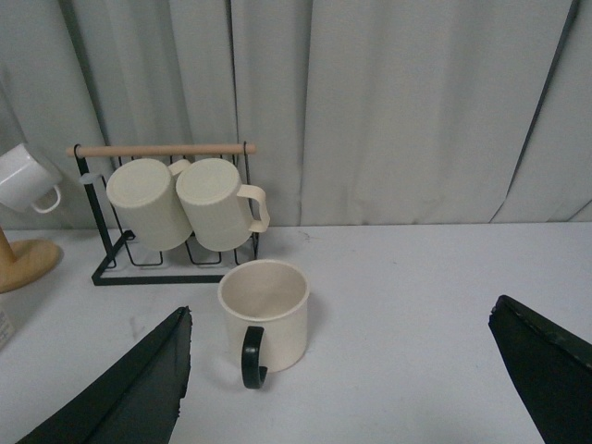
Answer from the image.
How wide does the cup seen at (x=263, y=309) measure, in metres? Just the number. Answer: 0.079
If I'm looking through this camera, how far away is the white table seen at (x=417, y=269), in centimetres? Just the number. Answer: 54.0
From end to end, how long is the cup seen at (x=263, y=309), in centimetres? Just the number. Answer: 12.0
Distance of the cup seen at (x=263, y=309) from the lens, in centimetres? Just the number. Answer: 45.4
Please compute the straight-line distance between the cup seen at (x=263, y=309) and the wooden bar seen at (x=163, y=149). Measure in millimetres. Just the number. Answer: 244
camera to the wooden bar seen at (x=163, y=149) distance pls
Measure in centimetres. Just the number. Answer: 48.0
